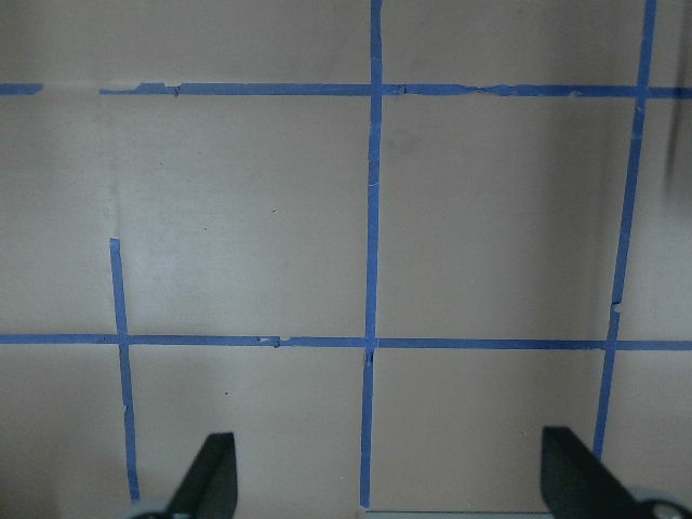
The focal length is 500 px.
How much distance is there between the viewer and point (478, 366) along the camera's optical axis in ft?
1.654

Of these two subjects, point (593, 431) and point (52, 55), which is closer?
point (52, 55)

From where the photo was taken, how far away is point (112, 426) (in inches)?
20.50

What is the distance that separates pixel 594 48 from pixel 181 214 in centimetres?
40.3

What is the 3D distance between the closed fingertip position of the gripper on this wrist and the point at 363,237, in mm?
328

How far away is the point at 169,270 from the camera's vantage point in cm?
48.7

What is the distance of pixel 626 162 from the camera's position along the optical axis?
0.463 metres

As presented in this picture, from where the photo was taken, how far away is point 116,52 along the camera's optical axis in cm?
44.7

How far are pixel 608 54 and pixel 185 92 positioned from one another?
14.90 inches

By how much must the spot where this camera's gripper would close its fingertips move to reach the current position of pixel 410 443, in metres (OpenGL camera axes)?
(0.053, -0.134, -0.362)

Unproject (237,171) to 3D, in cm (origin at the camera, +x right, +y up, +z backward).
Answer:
(-10.3, 8.2, -46.7)

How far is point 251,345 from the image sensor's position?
1.644 ft

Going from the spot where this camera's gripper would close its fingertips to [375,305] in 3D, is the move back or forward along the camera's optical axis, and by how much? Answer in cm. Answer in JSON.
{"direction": "forward", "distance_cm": 33.2}

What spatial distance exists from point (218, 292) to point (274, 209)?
9.9 cm

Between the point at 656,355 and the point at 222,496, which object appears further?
the point at 656,355

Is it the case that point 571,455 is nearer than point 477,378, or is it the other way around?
point 571,455

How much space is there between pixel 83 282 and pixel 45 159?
120 millimetres

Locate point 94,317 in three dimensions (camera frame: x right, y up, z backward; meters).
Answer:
(-0.251, -0.057, -0.497)

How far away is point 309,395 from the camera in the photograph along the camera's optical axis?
1.679ft

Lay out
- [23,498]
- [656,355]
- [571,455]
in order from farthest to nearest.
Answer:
[23,498]
[656,355]
[571,455]

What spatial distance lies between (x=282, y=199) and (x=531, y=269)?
247 mm

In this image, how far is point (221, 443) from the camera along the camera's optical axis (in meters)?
0.137

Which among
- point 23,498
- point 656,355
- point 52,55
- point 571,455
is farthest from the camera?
point 23,498

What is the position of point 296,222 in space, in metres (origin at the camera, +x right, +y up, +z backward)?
(-0.049, 0.035, -0.476)

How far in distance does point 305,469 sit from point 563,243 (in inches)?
13.69

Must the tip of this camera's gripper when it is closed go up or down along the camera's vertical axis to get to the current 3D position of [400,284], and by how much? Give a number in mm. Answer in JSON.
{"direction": "up", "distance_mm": 33}

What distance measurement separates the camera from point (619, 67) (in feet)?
1.463
